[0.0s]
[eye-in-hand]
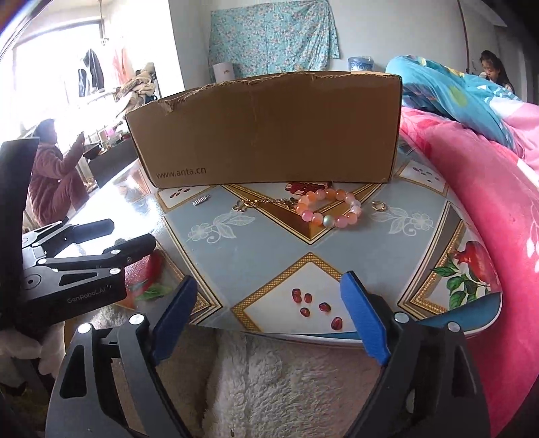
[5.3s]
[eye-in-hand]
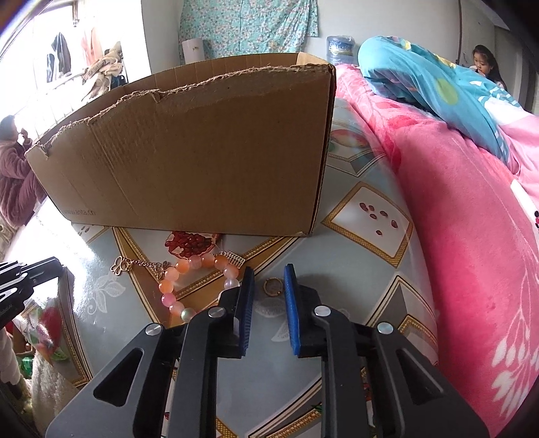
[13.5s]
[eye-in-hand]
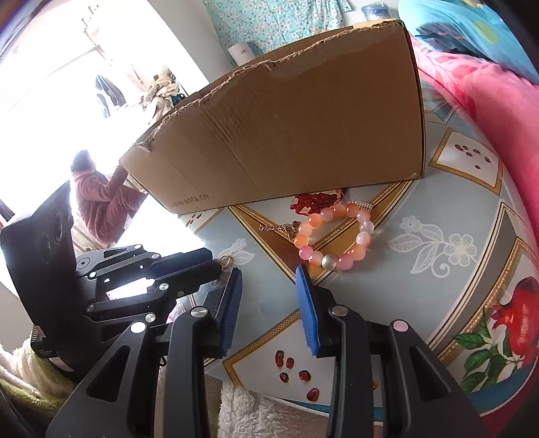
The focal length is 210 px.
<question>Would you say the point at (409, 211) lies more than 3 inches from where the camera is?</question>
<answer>Yep</answer>
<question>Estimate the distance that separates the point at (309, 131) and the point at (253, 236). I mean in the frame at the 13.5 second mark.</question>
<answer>3.8 inches</answer>
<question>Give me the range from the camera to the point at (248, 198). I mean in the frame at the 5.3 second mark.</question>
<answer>4.9 inches</answer>
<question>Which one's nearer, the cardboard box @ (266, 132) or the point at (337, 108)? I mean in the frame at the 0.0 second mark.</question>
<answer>The point at (337, 108)</answer>
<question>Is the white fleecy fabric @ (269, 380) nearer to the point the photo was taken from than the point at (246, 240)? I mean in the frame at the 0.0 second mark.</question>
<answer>Yep</answer>
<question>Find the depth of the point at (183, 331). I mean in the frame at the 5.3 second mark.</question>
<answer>2.8 inches</answer>
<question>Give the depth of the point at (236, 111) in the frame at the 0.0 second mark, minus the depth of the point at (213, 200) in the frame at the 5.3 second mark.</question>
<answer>1.6 inches</answer>
